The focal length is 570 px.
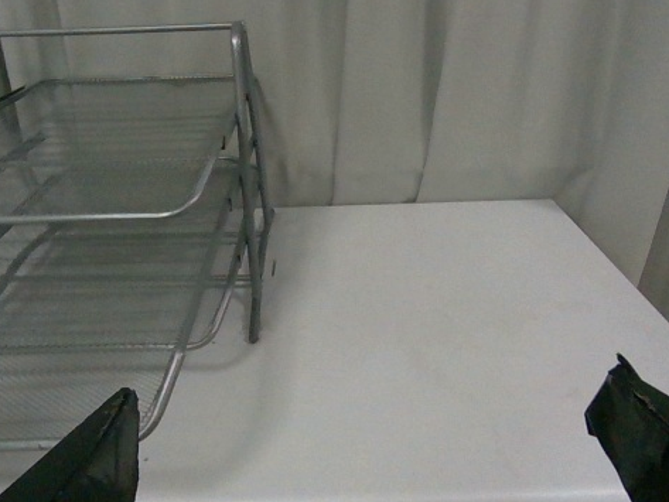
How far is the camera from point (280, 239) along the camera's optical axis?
0.702 metres

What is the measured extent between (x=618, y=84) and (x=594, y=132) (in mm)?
67

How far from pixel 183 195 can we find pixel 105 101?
1.011 feet

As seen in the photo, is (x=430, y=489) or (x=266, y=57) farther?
(x=266, y=57)

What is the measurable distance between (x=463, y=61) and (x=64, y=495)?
685 mm

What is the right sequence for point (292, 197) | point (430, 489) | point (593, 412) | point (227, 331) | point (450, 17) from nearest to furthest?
point (593, 412) → point (430, 489) → point (227, 331) → point (450, 17) → point (292, 197)

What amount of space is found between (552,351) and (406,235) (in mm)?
242

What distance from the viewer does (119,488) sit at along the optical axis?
8.7 cm

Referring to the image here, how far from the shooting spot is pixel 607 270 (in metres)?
0.643

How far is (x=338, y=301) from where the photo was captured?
0.589 m

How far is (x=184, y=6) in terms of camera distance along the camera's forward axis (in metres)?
0.616

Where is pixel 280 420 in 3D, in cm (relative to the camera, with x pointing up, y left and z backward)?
(-13.6, 4.3, -44.5)

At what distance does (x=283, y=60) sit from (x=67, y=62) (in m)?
0.251

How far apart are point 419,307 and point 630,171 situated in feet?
1.137

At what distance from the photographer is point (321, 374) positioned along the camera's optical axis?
1.616ft

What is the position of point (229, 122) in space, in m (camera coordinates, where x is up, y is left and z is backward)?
(0.119, 0.097, -0.517)

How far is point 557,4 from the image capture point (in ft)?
2.136

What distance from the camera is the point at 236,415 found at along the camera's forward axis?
44.9 centimetres

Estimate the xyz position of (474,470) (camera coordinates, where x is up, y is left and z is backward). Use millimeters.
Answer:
(-158, -100, -407)

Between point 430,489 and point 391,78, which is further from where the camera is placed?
point 391,78

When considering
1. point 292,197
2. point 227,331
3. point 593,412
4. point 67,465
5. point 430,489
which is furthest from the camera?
point 292,197

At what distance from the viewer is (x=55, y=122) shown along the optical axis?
0.671 metres

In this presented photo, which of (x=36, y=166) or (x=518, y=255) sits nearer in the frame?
(x=36, y=166)
